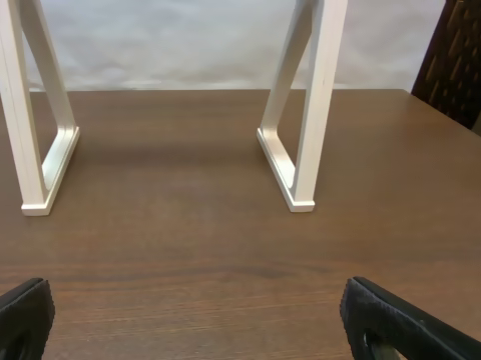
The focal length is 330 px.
Distance from the jaw tips to the white leg at (39, 178) along the approach axis (centimetres)? Reply in plain English. Answer: For the fingertips to be even with the white leg at (39, 178), the arm must advance 21.3 centimeters.
can u tell if the white leg at (39, 178) is left or right of gripper
Reply in plain English. Answer: In this image, the white leg at (39, 178) sits on the gripper's left.
